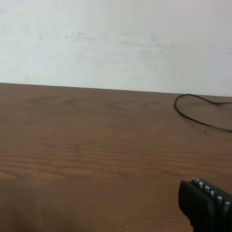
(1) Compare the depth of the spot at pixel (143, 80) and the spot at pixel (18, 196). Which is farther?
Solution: spot at pixel (143, 80)
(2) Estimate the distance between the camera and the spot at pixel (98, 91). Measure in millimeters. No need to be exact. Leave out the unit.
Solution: 620
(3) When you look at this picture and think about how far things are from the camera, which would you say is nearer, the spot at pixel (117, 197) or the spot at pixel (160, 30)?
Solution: spot at pixel (117, 197)
